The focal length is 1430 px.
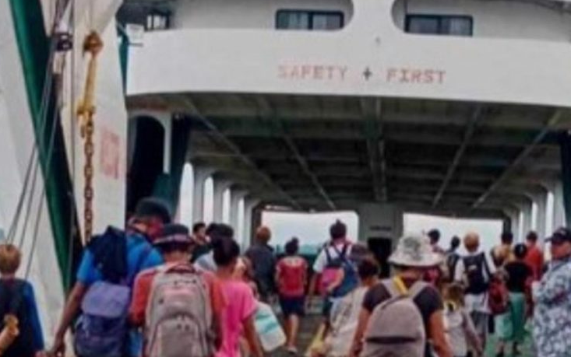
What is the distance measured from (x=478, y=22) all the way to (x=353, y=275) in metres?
7.80

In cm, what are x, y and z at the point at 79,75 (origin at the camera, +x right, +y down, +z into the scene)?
(-130, -65, 903)

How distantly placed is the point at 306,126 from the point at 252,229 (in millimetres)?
23244

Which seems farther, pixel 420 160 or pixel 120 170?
pixel 420 160

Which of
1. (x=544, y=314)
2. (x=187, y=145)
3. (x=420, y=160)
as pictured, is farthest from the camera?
(x=420, y=160)

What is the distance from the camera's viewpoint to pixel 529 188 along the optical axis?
32991 mm

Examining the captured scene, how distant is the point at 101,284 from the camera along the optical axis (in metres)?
6.49

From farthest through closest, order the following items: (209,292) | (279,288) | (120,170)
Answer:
(279,288)
(120,170)
(209,292)

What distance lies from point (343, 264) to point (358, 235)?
23.8m

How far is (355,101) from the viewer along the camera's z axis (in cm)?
1819

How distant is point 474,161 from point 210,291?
2076 centimetres

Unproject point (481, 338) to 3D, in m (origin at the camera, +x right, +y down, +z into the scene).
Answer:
(1.99, 1.63, 14.44)

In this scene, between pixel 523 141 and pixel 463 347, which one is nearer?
pixel 463 347

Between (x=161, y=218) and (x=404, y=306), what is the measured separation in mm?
1265

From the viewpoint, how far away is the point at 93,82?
9.15 m

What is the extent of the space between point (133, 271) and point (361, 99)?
10890mm

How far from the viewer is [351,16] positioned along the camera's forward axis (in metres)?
17.7

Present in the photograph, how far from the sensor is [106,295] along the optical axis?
6.45 m

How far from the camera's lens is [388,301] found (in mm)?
6200

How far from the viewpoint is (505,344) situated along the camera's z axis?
15.9m

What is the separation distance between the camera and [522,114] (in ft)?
62.6

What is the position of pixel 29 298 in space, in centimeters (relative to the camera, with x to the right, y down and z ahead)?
(-120, 56, 670)

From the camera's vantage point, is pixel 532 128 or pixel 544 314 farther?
pixel 532 128
